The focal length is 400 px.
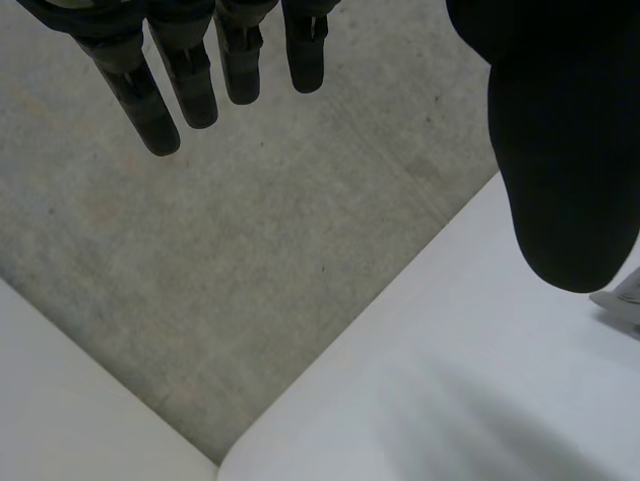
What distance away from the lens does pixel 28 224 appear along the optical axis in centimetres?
61.1

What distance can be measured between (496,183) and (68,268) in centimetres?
70.7

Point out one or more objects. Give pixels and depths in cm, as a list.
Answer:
- cloth [629,302]: 25.7 cm

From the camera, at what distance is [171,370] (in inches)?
25.65

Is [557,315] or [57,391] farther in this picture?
[57,391]

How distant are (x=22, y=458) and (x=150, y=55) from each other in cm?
55.9

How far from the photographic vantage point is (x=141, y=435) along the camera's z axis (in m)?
0.575

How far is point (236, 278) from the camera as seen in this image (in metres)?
0.658

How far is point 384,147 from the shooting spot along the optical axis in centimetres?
67.9

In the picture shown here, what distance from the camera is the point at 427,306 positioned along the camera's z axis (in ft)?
1.658

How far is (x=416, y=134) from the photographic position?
68.5 cm

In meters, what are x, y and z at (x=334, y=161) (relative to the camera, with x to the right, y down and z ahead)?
(0.025, -0.133, 0.669)

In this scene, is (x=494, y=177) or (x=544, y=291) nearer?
(x=544, y=291)

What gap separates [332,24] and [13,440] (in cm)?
71.3

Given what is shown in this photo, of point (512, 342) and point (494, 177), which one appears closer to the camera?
point (512, 342)

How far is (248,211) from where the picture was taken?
655 millimetres

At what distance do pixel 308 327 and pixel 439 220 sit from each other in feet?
0.967

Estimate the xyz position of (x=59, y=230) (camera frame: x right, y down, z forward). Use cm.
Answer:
(-40.7, -1.6, 61.8)
